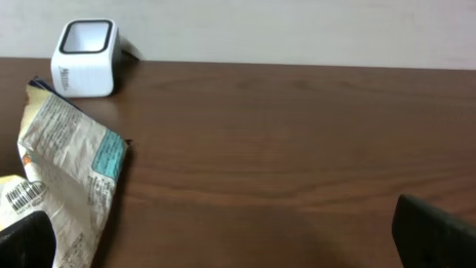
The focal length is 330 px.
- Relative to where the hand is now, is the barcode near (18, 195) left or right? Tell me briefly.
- Left, I think.
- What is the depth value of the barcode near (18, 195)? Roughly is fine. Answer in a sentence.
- It's 209 millimetres away.
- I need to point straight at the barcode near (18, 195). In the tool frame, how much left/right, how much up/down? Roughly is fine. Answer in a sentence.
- It's 124 millimetres to the left and 63 millimetres down.
